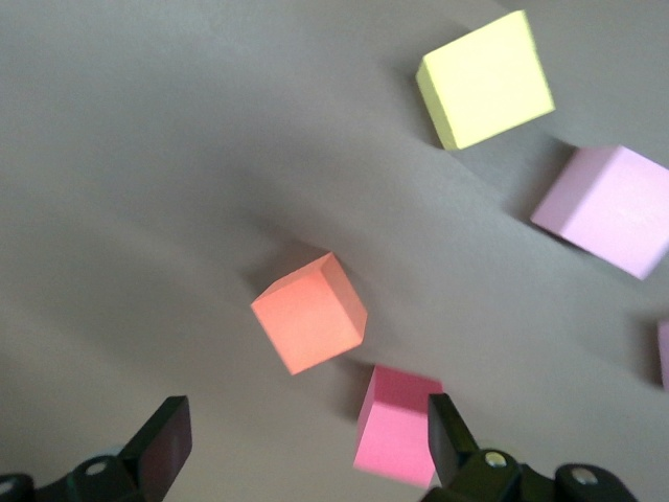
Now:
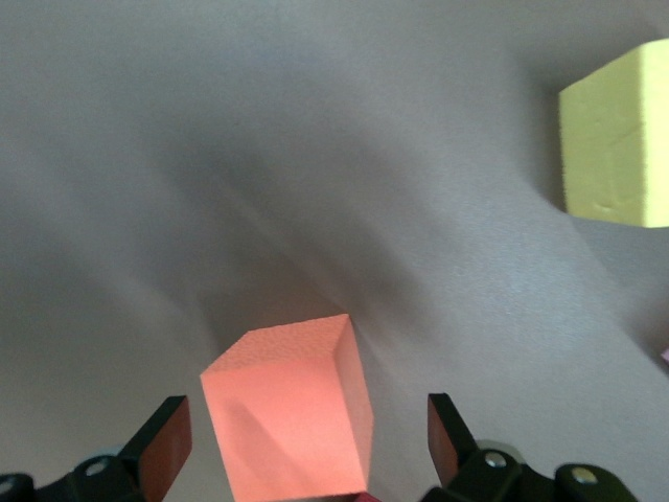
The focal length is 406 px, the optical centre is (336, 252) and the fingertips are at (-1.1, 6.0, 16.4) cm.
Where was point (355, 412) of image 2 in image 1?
[346, 302]
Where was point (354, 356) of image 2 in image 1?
[342, 275]
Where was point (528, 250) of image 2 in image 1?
[429, 179]
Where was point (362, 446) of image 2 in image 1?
[354, 318]
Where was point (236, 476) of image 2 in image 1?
[285, 353]
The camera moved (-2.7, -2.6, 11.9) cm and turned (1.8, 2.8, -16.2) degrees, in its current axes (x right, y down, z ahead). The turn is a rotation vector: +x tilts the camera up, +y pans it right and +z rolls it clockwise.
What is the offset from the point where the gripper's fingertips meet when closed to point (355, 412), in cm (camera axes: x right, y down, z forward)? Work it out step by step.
Match in image 1: (346, 302)
Lens distortion: small
Without the rotation = (346, 302) rotated by (-1.8, -2.8, 16.2) degrees = (310, 313)
Parallax in y = 313 − 412 = -99 px
Pixels from centre = 313 − 252 = 61 px
Depth = (focal length × move down − pixels from centre × move ahead) / parallax = (406 × (-2.6) − 61 × 11.9) / (-99) = (-1055.6 − 725.9) / (-99) = -1781.5 / (-99) = 18.0 cm
Right of the camera = (x − centre x) × depth / focal length = (355 − 336) × 18.0 / 406 = 0.8 cm
Down from the camera = (y − centre y) × depth / focal length = (412 − 252) × 18.0 / 406 = 7.1 cm
Offset = (right, down, depth) − fingertips = (0.8, 7.1, 18.0) − (-1.1, 6.0, 16.4) = (1.9, 1.1, 1.6) cm
Between the fingers? no
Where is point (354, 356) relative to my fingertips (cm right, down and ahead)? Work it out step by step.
Match in image 1: (342, 275)
Lens distortion: small
Without the rotation = (342, 275) rotated by (-1.8, -2.8, 16.2) degrees = (314, 286)
Parallax in y = 286 − 356 = -70 px
Pixels from centre = 286 − 252 = 34 px
Depth = (focal length × move down − pixels from centre × move ahead) / parallax = (406 × (-2.6) − 34 × 11.9) / (-70) = (-1055.6 − 404.6) / (-70) = -1460.2 / (-70) = 20.9 cm
Right of the camera = (x − centre x) × depth / focal length = (354 − 336) × 20.9 / 406 = 0.9 cm
Down from the camera = (y − centre y) × depth / focal length = (356 − 252) × 20.9 / 406 = 5.4 cm
Offset = (right, down, depth) − fingertips = (0.9, 5.4, 20.9) − (-1.1, 6.0, 16.4) = (2.0, -0.6, 4.5) cm
Between the fingers? no
